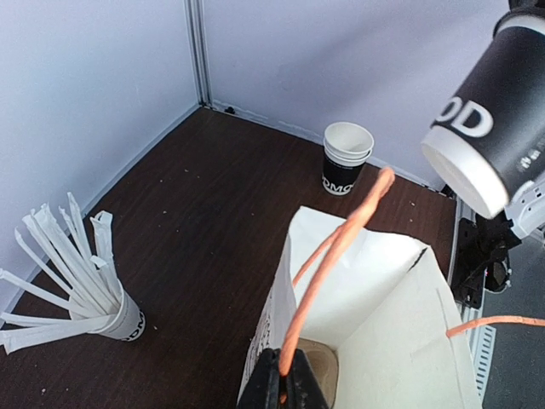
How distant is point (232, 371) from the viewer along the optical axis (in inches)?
14.45

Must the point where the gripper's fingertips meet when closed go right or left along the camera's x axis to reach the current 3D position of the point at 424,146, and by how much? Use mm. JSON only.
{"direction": "right", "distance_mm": 80}

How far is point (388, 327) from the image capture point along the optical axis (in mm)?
232

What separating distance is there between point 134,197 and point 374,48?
57.5cm

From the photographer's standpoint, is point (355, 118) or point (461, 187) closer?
point (461, 187)

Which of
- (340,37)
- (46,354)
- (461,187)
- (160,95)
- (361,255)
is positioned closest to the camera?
(461,187)

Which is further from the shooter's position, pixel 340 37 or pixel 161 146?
pixel 161 146

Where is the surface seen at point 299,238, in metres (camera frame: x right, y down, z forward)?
(0.013, 0.016, 0.185)

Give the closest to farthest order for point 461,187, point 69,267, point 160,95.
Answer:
1. point 461,187
2. point 69,267
3. point 160,95

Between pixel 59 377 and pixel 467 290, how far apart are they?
0.732m

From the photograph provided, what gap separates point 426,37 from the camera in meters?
0.415

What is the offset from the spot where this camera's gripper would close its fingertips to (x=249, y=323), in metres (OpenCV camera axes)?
(-0.046, 0.114, 0.318)

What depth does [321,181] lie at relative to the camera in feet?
1.928

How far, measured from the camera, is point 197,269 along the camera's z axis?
1.512 feet

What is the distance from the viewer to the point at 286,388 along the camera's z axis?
7.4 centimetres

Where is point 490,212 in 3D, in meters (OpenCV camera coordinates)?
(0.106, 0.000, 0.117)

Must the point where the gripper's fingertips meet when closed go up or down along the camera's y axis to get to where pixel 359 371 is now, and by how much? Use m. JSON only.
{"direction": "down", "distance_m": 0.108}

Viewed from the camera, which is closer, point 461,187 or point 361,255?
point 461,187

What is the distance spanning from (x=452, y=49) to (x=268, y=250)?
506 mm

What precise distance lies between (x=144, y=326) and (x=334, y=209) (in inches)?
15.69

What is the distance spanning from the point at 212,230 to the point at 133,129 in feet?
1.075

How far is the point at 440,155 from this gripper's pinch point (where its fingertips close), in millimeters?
122

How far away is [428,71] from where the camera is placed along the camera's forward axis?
0.462 meters

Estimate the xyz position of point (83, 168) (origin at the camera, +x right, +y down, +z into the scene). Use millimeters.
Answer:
(-412, -94, 502)

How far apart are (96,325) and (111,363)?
0.384 feet

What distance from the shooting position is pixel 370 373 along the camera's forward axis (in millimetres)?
232

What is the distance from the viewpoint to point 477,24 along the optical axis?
34.5 cm
